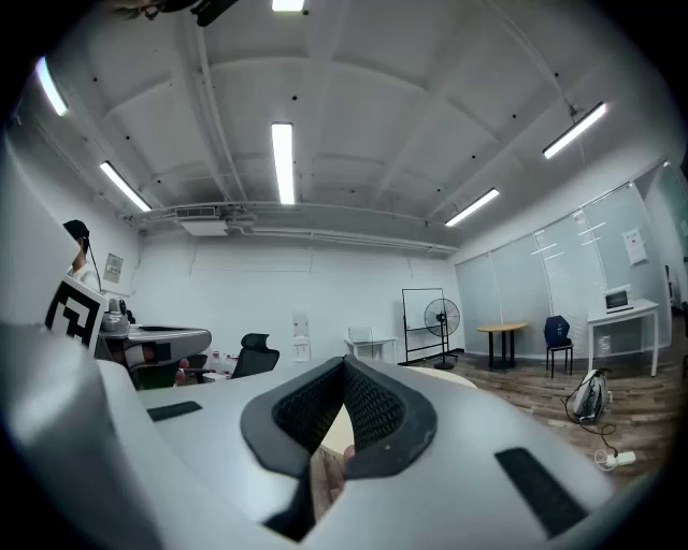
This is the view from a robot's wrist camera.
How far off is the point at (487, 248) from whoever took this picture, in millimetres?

Approx. 2987 millimetres.

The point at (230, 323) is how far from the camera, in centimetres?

Approx. 256.4 centimetres.

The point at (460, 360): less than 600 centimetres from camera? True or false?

True.

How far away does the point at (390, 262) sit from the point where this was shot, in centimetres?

Approx. 374.3 centimetres.

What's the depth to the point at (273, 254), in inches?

Approx. 122.0 inches.

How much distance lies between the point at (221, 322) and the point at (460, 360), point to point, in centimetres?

Approx. 492.7 centimetres.

